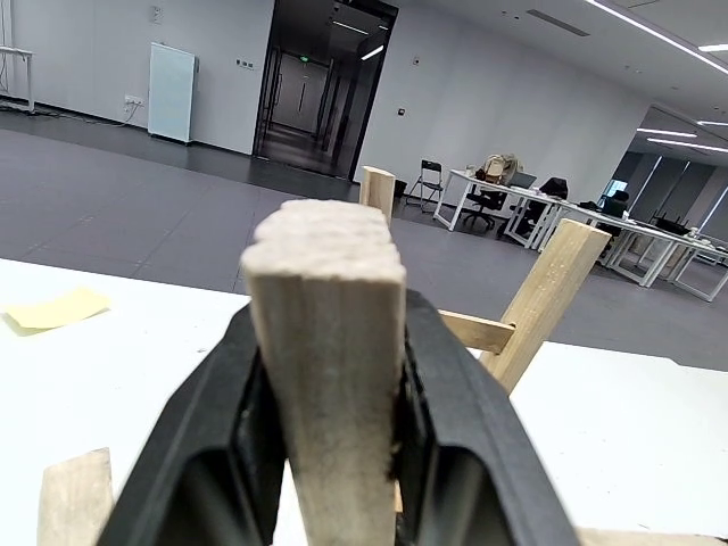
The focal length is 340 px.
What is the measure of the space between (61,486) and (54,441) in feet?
0.155

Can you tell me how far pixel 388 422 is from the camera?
65 mm

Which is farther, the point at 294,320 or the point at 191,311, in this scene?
the point at 191,311

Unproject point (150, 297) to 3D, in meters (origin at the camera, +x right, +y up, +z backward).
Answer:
(-0.236, -0.014, -0.392)

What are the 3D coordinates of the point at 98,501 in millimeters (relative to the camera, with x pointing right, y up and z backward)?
(-149, -124, -196)

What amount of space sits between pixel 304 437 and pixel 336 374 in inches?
0.68

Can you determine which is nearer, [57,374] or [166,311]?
[57,374]

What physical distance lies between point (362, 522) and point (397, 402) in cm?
3.9

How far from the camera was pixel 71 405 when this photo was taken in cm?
25.6

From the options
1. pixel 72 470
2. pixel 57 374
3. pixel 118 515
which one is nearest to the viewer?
pixel 118 515

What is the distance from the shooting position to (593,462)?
1.175 ft

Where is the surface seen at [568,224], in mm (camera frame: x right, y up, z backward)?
(136, 39, -224)

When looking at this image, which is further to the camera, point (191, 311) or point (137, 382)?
point (191, 311)

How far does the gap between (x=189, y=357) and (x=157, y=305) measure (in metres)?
0.094

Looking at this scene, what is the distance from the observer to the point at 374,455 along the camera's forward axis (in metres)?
0.070

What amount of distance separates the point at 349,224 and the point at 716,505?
0.526 metres

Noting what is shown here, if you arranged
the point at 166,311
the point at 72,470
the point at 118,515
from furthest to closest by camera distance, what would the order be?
1. the point at 166,311
2. the point at 72,470
3. the point at 118,515

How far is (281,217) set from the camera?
0.228ft

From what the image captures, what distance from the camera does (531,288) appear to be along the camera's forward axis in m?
0.243

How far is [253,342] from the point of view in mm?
65

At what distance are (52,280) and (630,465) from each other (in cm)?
65.3

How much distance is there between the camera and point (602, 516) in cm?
30.2

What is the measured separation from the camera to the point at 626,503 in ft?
1.058
